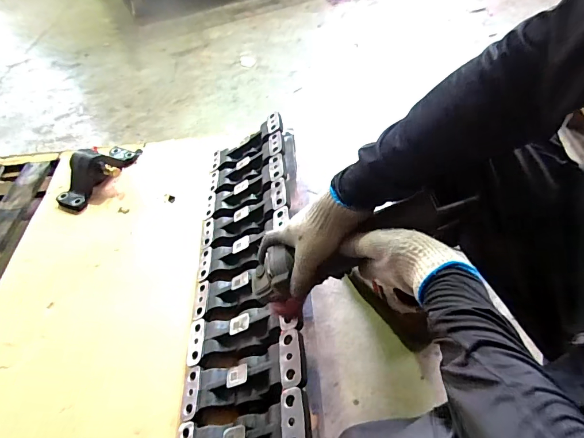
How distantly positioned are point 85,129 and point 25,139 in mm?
195

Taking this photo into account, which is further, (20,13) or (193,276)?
(20,13)

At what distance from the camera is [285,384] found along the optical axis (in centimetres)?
49.9

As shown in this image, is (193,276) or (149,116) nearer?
(193,276)

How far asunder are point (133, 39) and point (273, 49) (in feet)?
2.314

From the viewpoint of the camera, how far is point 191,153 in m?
0.981

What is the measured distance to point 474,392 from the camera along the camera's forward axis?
25.5 cm

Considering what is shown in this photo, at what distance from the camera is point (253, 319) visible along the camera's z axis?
1.978ft

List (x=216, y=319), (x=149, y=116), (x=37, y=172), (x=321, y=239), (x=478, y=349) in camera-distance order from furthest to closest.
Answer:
1. (x=149, y=116)
2. (x=37, y=172)
3. (x=216, y=319)
4. (x=321, y=239)
5. (x=478, y=349)

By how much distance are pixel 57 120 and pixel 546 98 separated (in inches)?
59.09

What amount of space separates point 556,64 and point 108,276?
0.796m

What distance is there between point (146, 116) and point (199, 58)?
1.222 ft

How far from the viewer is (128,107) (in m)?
1.358

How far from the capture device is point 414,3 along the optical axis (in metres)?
1.679

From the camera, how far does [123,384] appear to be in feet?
2.074

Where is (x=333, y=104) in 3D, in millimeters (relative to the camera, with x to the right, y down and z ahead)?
(155, -434, 1391)

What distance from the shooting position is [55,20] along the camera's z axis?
1.741 m

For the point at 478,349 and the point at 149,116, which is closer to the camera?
the point at 478,349

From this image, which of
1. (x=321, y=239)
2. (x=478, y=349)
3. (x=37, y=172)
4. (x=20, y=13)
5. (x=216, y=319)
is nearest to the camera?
(x=478, y=349)

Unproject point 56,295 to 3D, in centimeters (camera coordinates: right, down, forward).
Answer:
(-47.8, 15.5, 74.5)

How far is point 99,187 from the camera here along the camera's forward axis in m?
0.939

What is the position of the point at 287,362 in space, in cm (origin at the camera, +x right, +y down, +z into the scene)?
(-0.6, 20.2, 51.5)

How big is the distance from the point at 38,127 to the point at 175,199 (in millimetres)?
788
